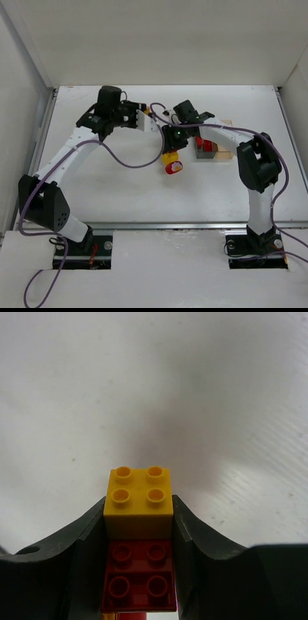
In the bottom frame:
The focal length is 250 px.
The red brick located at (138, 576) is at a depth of twelve centimetres.
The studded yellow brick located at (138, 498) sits two centimetres from the gripper's fingertips.
